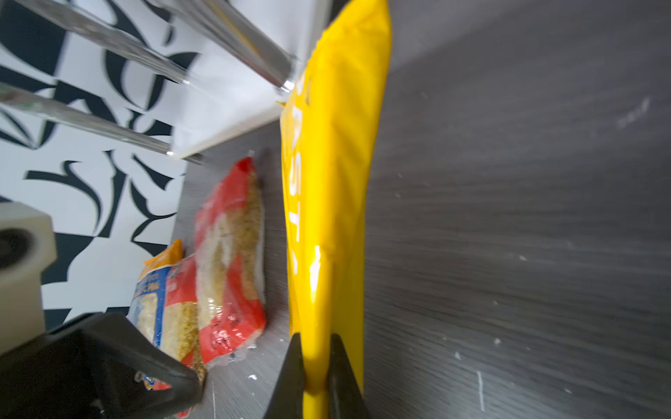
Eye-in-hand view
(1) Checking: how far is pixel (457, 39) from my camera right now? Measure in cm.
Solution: 16.4 cm.
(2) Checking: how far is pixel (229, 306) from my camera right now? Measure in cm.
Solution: 24.7 cm.
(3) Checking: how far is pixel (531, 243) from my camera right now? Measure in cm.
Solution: 11.6 cm.
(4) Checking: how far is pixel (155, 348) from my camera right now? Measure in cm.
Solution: 13.7 cm.
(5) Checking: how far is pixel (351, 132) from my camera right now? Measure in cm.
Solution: 7.2 cm.
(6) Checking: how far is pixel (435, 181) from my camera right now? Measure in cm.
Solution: 15.6 cm.
